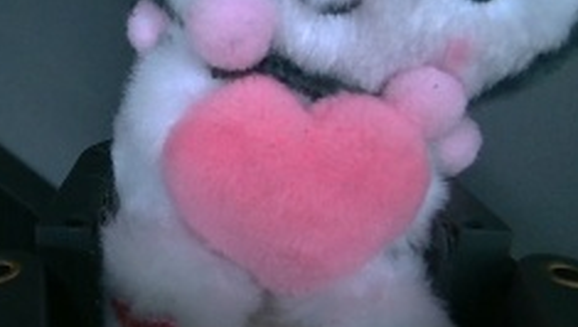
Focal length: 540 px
depth order point (244,256) vs point (52,116) - farther	Point (52,116).
camera range to point (389,111)	7.0 cm.
depth of point (466,237)	8.0 cm.
distance from point (244,256) to point (65,281)	2.7 cm.
point (121,30) depth	12.0 cm.
range to point (65,281)	7.4 cm.
point (229,239) → point (466,237) length	3.4 cm.
viewer distance to point (229,239)	7.0 cm.
